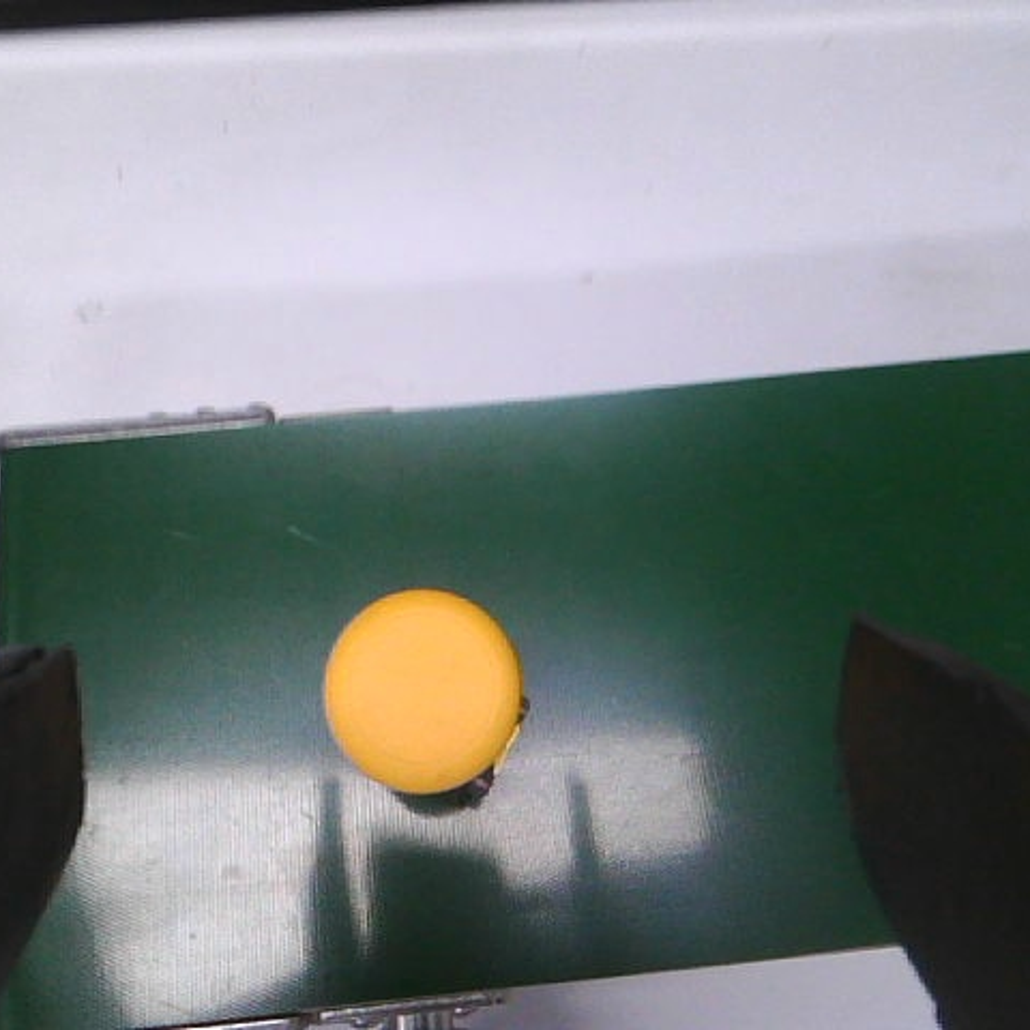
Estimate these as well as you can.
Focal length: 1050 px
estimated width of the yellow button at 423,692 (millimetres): 37
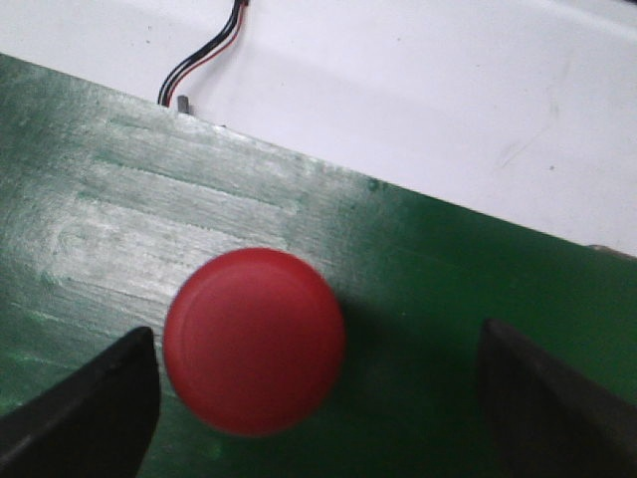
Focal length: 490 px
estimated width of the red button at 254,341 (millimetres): 41
